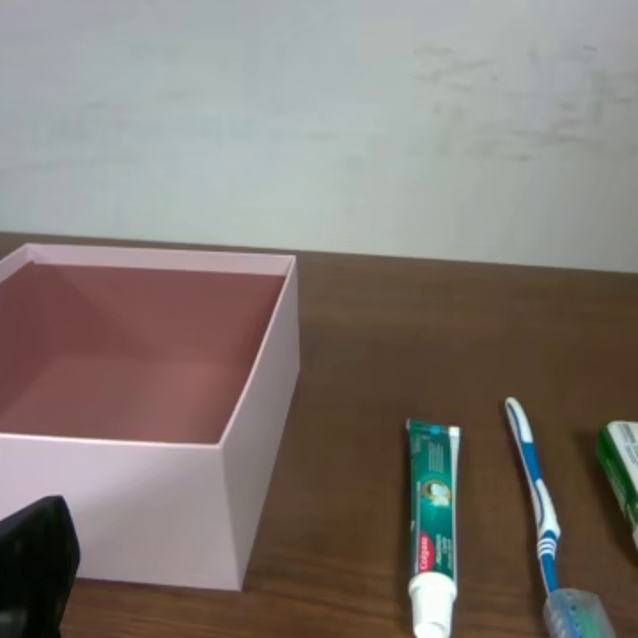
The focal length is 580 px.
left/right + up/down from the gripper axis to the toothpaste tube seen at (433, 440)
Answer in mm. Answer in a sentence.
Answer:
Move 48 mm to the right and 142 mm down.
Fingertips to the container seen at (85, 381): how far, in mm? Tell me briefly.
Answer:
Looks like 377 mm.
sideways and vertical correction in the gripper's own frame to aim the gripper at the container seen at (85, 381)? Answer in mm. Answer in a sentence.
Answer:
To line the gripper up with the container seen at (85, 381) in its own frame, it should move 195 mm to the left and 145 mm down.
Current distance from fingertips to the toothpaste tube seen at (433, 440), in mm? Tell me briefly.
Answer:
263 mm in a straight line.
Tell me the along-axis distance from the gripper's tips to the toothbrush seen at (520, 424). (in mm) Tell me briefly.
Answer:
236 mm along the approach axis.
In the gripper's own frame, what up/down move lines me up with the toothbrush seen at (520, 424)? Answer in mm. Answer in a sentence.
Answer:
The up/down move of the end effector in its own frame that lines it up with the toothbrush seen at (520, 424) is 145 mm down.
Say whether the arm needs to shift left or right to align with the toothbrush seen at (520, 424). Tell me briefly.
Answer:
Right, no doubt.
